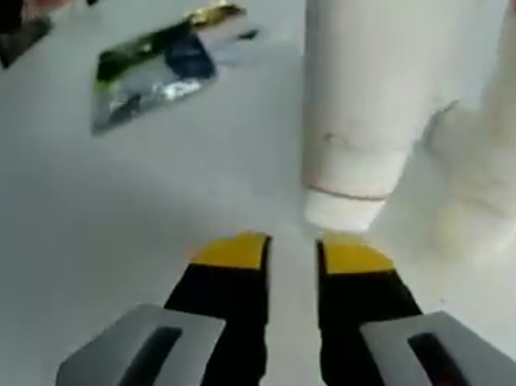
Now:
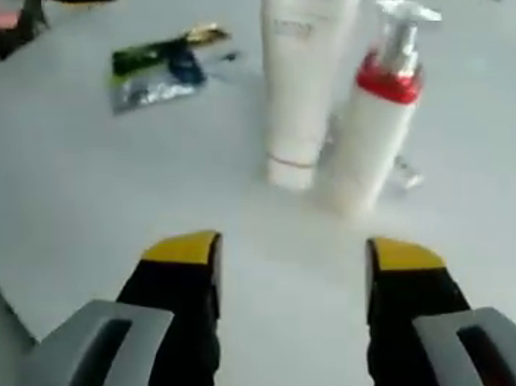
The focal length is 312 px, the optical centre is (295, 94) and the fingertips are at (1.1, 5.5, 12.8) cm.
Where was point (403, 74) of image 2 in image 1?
out of view
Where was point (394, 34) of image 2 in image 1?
out of view
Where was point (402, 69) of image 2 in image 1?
out of view
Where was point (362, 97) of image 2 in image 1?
out of view
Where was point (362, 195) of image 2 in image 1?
[496, 229]
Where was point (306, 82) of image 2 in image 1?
[411, 18]
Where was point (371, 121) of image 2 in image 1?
out of view
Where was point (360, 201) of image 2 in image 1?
[492, 239]
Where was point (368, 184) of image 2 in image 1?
[511, 208]
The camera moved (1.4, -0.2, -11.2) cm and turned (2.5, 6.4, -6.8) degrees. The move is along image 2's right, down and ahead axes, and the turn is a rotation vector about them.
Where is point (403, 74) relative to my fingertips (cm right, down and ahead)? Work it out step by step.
In image 1: out of view, so can't triangulate
Depth by eye ≈ 16.1 cm
Right of the camera ≈ 5.8 cm
Down from the camera ≈ -1.1 cm
From the fingertips = (right, down, depth) - fingertips = (5.8, -1.1, 16.1) - (1.1, 5.5, 12.8) = (4.7, -6.6, 3.3) cm
Between the fingers? no
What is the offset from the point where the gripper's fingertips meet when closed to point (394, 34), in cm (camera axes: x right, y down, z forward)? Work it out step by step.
In image 1: out of view, so can't triangulate
Depth by eye ≈ 15.7 cm
Right of the camera ≈ 5.2 cm
Down from the camera ≈ -3.2 cm
From the fingertips = (right, down, depth) - fingertips = (5.2, -3.2, 15.7) - (1.1, 5.5, 12.8) = (4.1, -8.7, 2.9) cm
Between the fingers? no
